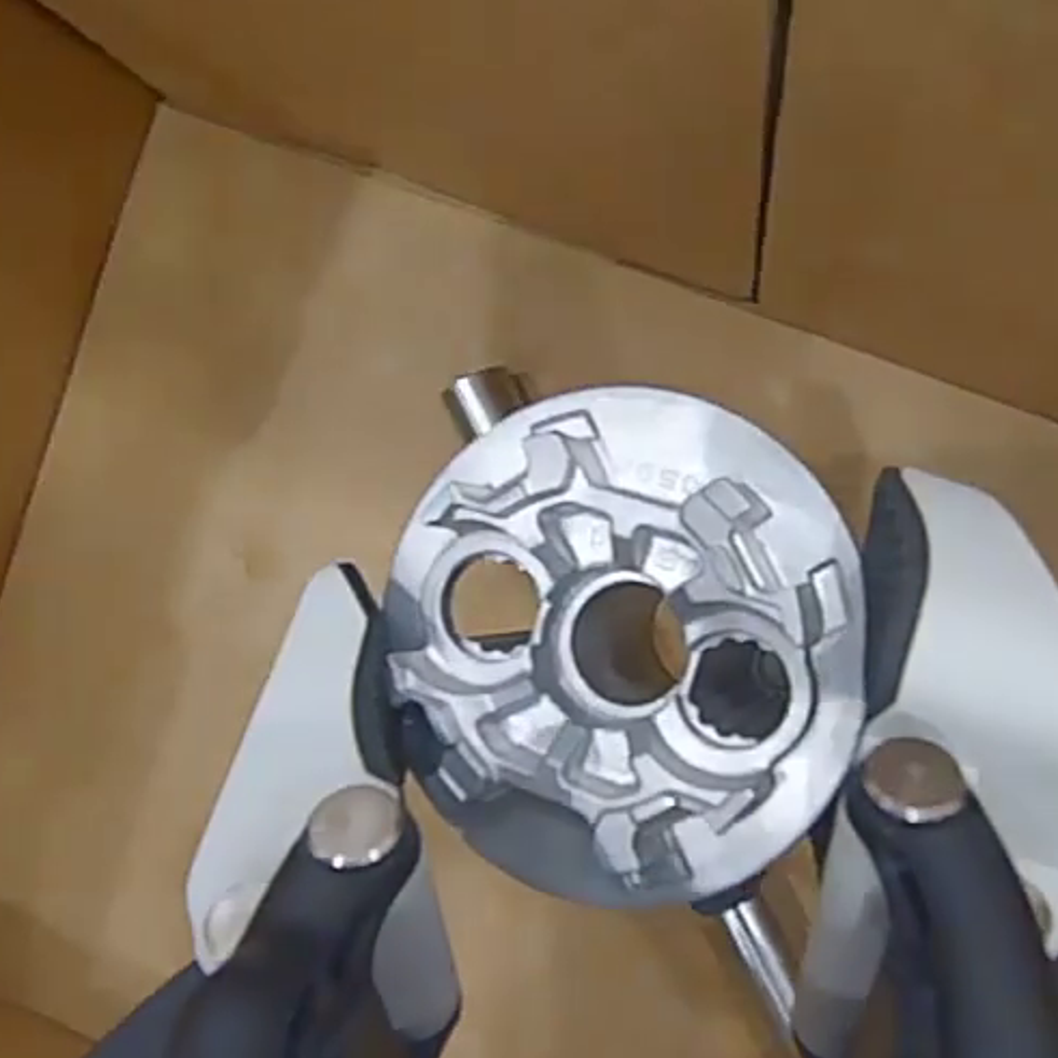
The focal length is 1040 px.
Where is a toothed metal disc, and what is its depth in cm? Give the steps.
Position in the image: (619, 753)
Opposite edges: (622, 388), (622, 906)
Span in the image = 906 − 388 = 518 px
Actual span ≈ 5.3 cm
Distance = focal length × actual span / span in the image = 1040 × 5.3 / 518 = 10.6 cm
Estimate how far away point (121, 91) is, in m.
0.222
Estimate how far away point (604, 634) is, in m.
0.109
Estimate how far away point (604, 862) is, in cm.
10.3
